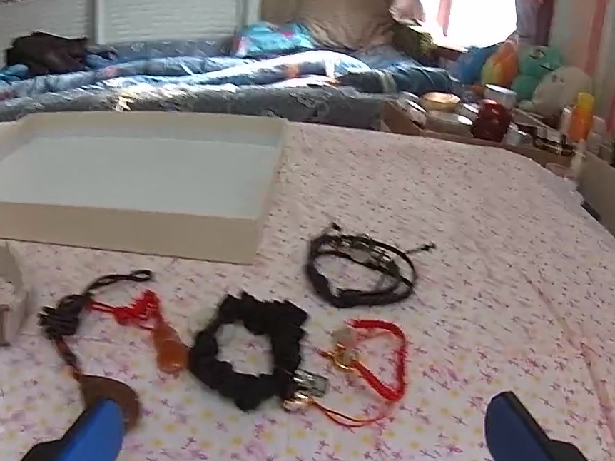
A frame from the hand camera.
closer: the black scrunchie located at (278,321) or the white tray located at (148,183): the black scrunchie
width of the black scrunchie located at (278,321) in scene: 5.2 centimetres
